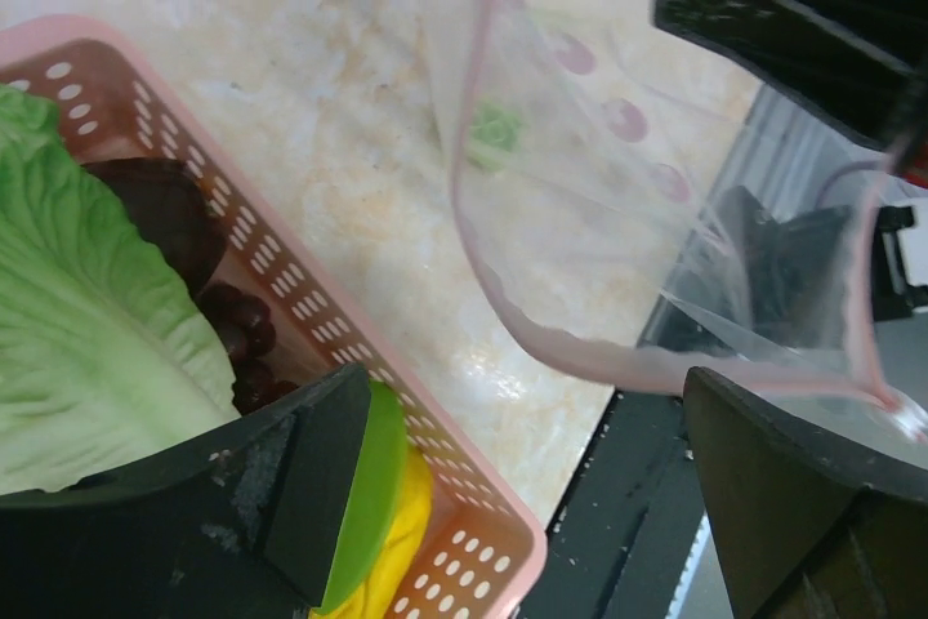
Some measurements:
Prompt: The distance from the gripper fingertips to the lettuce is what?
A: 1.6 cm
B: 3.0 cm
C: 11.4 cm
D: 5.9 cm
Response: C: 11.4 cm

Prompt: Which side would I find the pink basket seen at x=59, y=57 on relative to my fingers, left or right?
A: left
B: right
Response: A: left

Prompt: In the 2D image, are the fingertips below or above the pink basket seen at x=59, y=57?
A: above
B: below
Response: B: below

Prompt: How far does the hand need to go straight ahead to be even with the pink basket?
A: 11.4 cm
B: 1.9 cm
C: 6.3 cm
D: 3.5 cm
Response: A: 11.4 cm

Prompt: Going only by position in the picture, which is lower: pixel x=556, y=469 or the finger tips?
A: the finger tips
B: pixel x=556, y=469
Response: B: pixel x=556, y=469

